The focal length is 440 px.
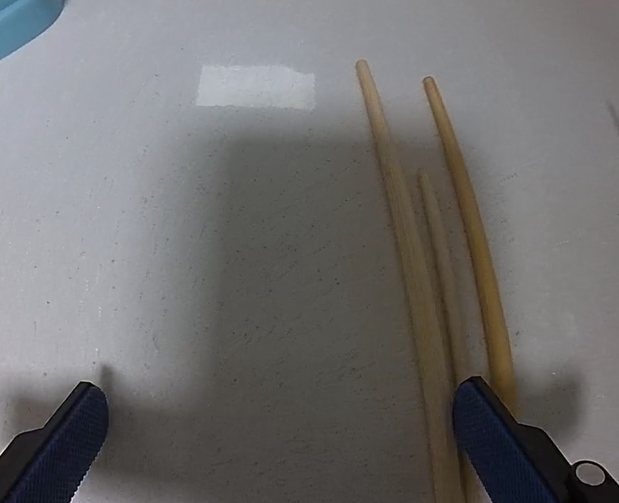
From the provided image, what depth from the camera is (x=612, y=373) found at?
128 mm

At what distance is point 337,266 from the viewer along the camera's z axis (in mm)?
130

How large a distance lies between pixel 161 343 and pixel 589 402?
0.472ft

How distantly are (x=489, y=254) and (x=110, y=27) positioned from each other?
6.85 inches

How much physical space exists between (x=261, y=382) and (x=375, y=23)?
14.9cm

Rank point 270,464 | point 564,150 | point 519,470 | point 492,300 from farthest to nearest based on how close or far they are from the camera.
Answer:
point 564,150
point 492,300
point 270,464
point 519,470

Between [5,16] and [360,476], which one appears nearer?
[360,476]

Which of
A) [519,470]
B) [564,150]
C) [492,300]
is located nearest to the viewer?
[519,470]

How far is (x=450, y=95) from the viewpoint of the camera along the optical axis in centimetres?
15.8

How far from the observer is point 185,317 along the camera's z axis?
0.121 metres

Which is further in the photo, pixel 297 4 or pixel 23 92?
pixel 297 4

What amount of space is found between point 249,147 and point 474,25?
127mm

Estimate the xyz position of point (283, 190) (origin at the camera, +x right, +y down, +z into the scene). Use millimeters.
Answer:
(-8, -19, 137)

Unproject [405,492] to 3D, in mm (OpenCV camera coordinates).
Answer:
(29, 69, 110)

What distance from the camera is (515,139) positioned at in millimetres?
155

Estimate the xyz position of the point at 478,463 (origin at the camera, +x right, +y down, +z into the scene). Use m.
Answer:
(0.044, 0.053, 0.095)

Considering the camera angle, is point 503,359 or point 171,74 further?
point 171,74

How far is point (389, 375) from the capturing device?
4.77 inches

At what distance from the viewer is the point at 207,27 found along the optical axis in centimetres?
15.8

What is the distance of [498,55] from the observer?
0.170 m

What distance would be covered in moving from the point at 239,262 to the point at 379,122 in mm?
70

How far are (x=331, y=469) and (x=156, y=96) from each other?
13.7 cm

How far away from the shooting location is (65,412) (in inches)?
3.42
